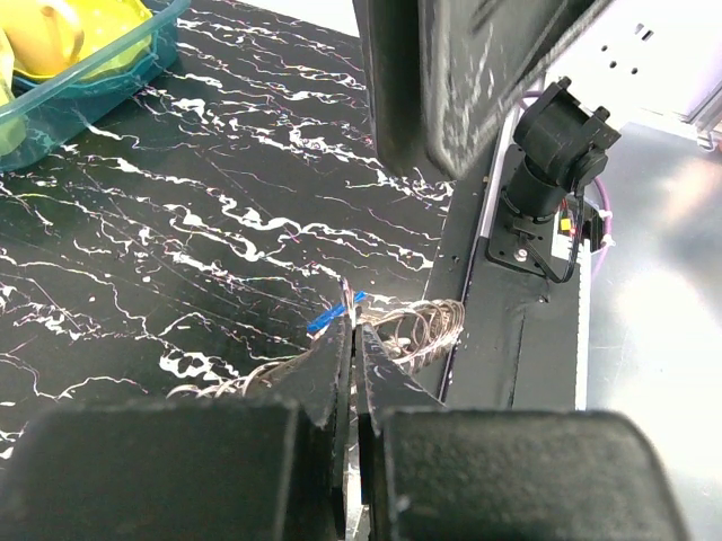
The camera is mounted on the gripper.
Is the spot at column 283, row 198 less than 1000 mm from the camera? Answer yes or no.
Yes.

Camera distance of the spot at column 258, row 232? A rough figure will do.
462 mm.

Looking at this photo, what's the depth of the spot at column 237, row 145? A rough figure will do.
525 mm.

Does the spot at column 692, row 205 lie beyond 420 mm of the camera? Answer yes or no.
Yes.

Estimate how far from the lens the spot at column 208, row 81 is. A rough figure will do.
582 mm.

